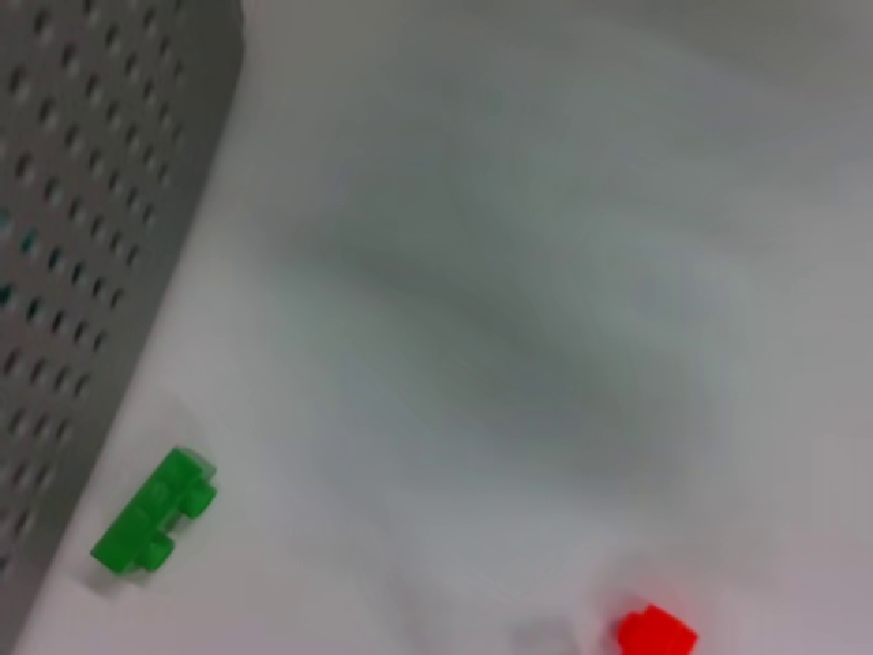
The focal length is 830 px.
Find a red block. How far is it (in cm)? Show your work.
Position in the image: (649, 633)
Endpoints: (618, 629), (690, 629)
Size in the image = 690 - 618 = 72 px
Actual size ≈ 1.7 cm
Distance from the camera = focal length * actual size / size in the image = 830 * 1.7 / 72 = 19.6 cm
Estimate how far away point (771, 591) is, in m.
0.214
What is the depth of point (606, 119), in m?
0.238
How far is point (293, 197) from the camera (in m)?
0.233
